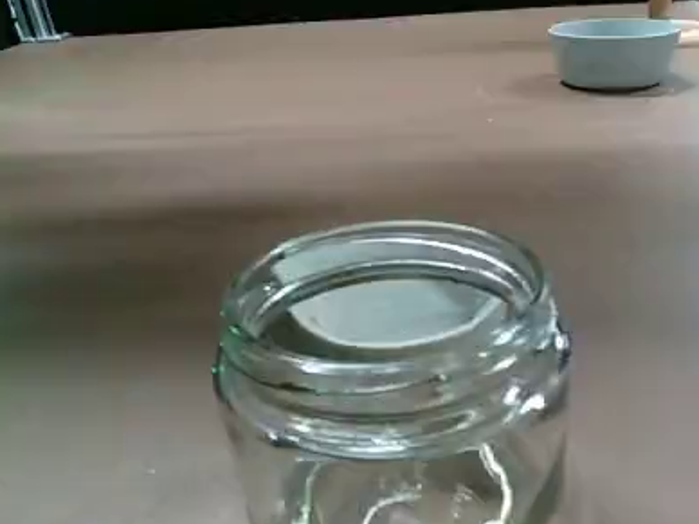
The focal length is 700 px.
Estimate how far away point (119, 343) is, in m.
0.278
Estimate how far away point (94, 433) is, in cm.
22.8
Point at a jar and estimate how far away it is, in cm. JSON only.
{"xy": [393, 361], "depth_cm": 18.6}
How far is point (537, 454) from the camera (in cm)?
20.7
